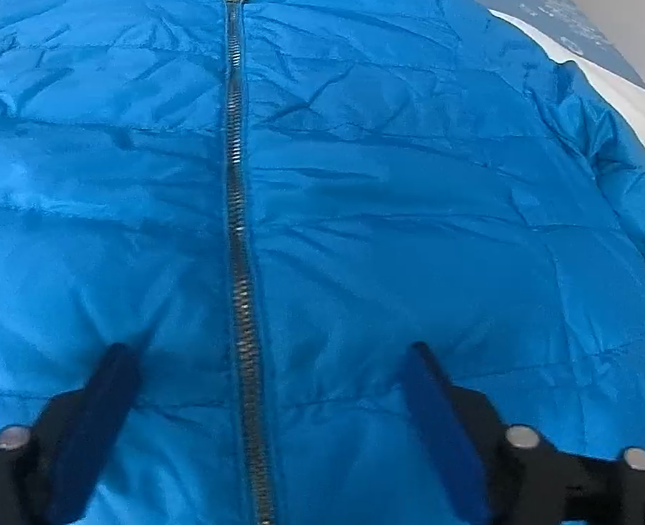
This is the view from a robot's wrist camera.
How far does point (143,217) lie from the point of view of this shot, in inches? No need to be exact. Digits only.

5

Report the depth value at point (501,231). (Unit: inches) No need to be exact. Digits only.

7

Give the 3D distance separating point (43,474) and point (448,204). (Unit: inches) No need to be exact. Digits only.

6

